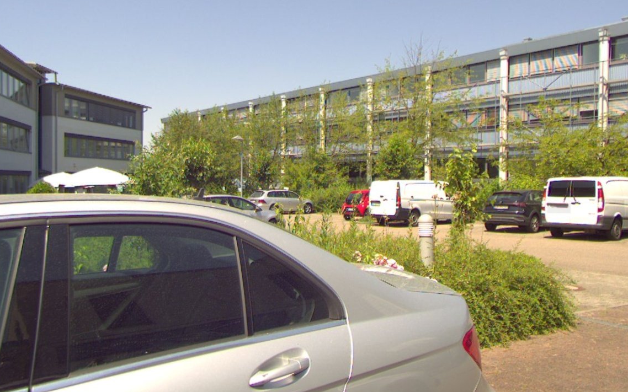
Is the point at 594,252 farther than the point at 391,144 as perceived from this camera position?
No

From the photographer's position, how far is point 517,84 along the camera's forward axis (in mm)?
37220

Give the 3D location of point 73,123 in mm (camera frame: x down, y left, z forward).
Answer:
(-6135, 21045, 45032)

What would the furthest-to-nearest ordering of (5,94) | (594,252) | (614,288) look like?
(5,94) > (594,252) > (614,288)

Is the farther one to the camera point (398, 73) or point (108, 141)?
point (108, 141)

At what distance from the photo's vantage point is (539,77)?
119 feet

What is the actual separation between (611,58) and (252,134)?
80.7 ft

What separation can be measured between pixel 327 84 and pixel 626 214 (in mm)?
28922

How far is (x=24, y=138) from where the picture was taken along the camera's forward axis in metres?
37.6

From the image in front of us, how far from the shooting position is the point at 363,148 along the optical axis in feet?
145

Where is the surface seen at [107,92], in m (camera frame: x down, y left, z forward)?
(-9.36, 19.56, 49.00)

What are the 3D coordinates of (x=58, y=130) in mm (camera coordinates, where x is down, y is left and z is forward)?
(-5229, 21387, 42998)

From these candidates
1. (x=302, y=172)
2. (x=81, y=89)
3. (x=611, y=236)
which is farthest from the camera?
(x=81, y=89)

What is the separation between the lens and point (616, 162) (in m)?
25.7

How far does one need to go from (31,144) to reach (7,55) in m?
8.17

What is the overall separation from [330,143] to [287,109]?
520cm

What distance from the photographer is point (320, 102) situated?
5137 cm

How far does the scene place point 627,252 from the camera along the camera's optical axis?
46.1 ft

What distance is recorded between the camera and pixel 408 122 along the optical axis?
35097 millimetres

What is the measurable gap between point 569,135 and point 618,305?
20.8m

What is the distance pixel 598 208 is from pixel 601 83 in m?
18.9

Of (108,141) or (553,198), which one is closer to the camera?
(553,198)

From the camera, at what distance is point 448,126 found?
3623 cm
